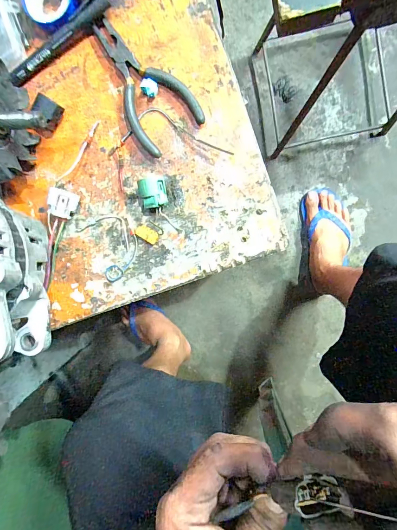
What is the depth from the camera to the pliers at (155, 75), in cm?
29.6
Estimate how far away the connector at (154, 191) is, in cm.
30.3
